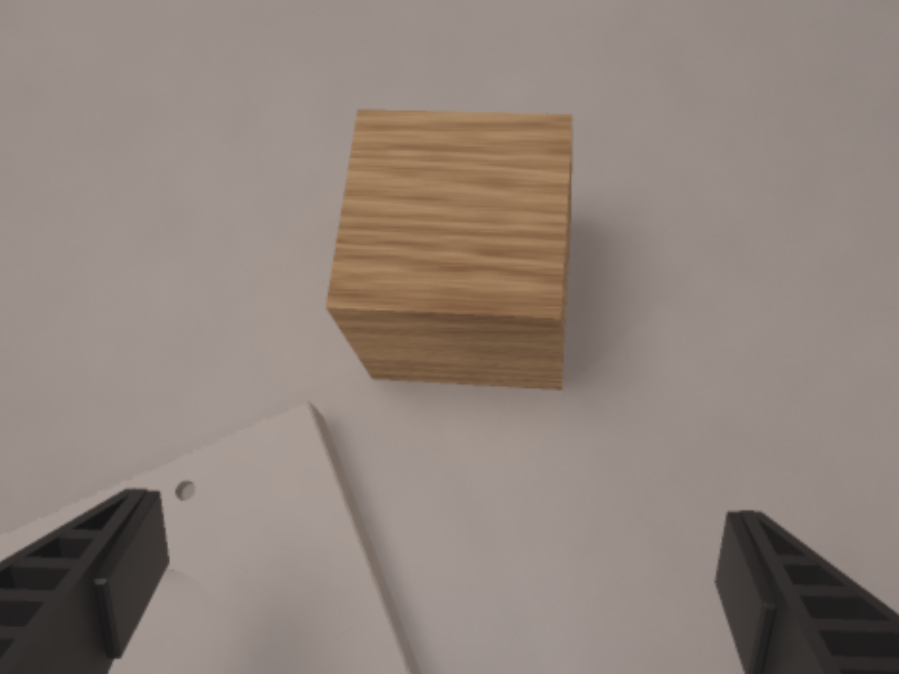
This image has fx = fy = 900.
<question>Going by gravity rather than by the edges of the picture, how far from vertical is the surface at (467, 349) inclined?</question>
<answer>Approx. 0°</answer>
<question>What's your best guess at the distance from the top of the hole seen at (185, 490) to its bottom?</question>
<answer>Approx. 0.3 cm</answer>
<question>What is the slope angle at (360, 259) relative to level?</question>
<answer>Approx. 0°</answer>
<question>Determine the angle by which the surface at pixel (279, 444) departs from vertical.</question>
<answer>Approx. 90°</answer>
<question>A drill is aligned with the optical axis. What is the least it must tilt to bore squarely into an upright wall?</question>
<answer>Approx. 68°</answer>
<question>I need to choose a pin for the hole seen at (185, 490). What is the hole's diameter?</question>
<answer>Approx. 0.4 cm</answer>
